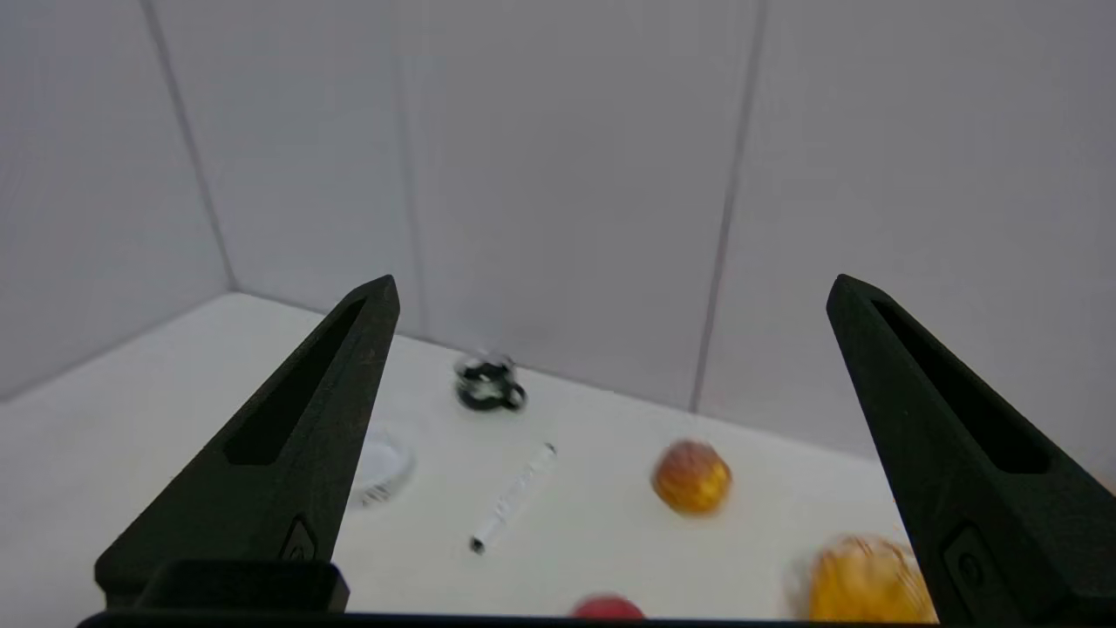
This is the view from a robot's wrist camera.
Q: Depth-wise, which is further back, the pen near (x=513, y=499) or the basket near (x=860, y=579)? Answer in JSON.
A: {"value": "pen"}
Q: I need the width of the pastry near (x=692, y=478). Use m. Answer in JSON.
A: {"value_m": 0.076}
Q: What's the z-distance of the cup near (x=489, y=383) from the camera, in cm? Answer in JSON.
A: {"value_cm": 69.2}
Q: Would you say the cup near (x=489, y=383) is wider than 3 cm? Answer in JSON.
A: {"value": true}
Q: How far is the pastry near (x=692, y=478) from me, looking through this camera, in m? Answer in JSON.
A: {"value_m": 0.565}
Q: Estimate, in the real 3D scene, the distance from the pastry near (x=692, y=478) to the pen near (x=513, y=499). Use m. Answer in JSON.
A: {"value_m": 0.186}
